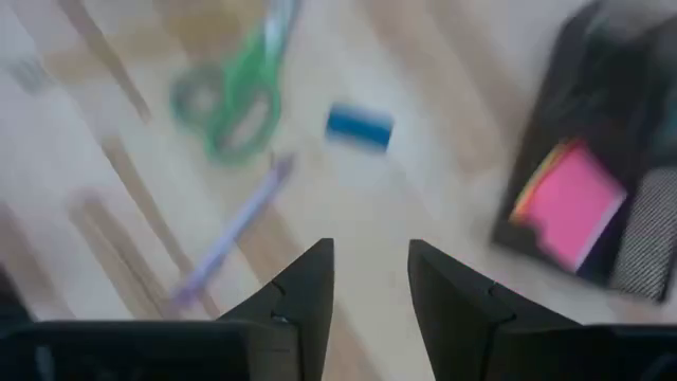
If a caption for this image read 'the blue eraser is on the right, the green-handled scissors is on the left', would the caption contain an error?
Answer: no
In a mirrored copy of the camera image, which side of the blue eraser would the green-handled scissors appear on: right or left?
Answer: right
